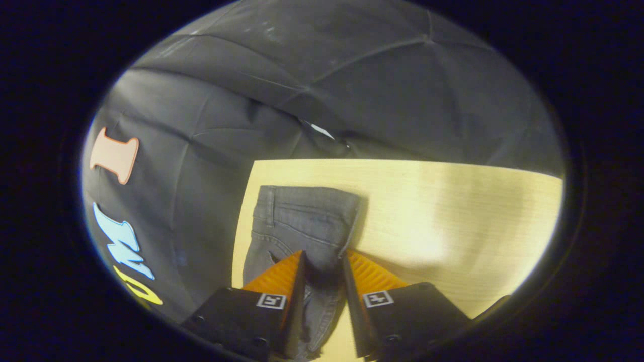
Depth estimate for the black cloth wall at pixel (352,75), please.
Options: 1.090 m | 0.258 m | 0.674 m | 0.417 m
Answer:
0.258 m
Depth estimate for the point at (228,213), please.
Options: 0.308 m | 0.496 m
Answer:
0.496 m
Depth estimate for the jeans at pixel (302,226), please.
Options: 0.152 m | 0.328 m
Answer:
0.152 m
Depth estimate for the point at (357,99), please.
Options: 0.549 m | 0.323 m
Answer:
0.323 m
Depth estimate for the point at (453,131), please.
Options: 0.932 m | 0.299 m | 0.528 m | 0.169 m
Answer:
0.299 m
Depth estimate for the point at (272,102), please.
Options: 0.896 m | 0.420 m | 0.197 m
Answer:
0.420 m
